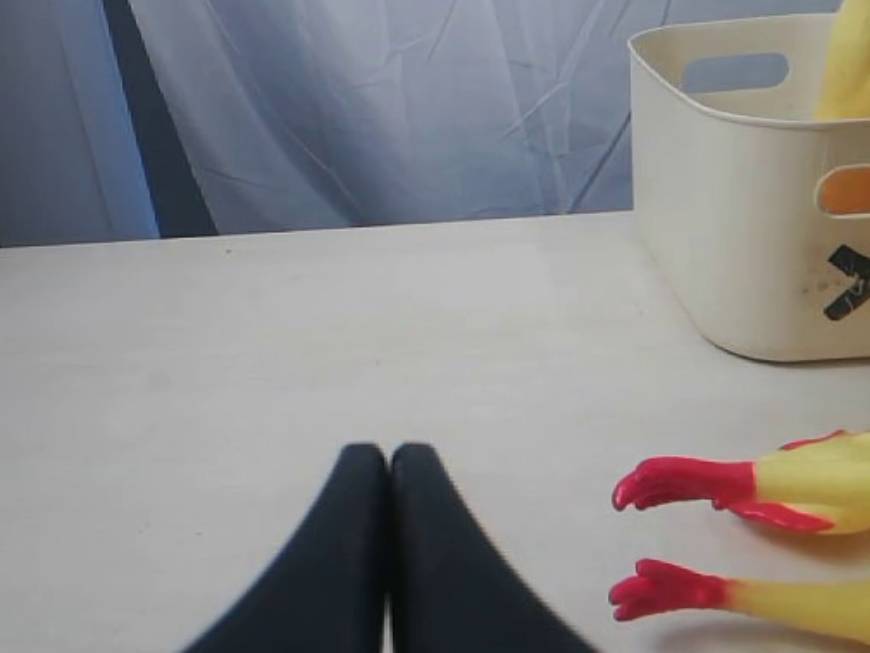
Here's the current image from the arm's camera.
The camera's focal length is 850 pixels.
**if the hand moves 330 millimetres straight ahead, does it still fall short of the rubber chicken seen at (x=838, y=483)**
no

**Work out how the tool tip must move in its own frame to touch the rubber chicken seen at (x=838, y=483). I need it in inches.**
7.4 to the right, 5.3 down, 8.0 forward

